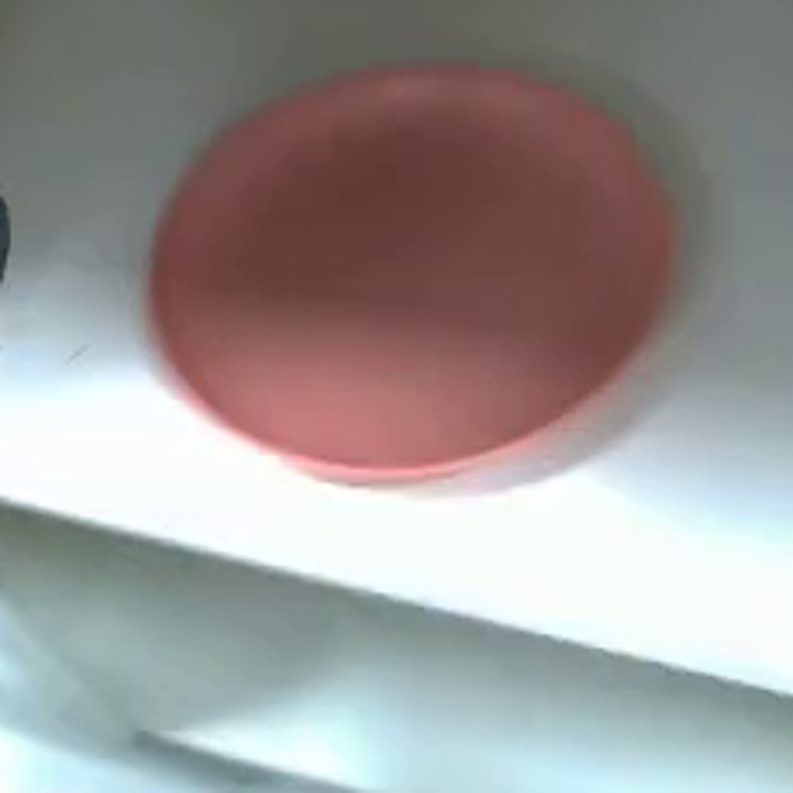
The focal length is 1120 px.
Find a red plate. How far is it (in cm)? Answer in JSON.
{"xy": [415, 267], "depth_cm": 36.0}
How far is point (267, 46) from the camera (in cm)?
43.9
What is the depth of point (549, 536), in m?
0.306
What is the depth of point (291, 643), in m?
0.590
